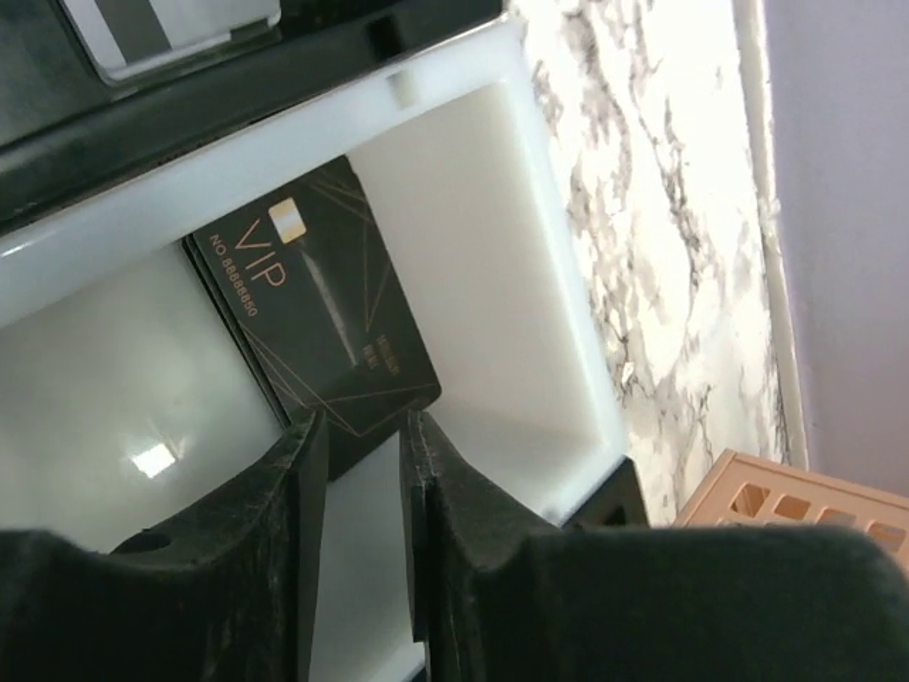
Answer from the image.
With col = int(2 * x / width), which index would the grey credit card at pixel 139,34 get, column 1 or column 0?
column 0
From the camera's view, to catch the black card at pixel 290,256 before it topples sideways into the grey credit card at pixel 139,34, put the support on its left or right side?
left
Which side edge, left or right, would the black card at pixel 290,256 leave the frame through if it took the shortest horizontal path out?
left
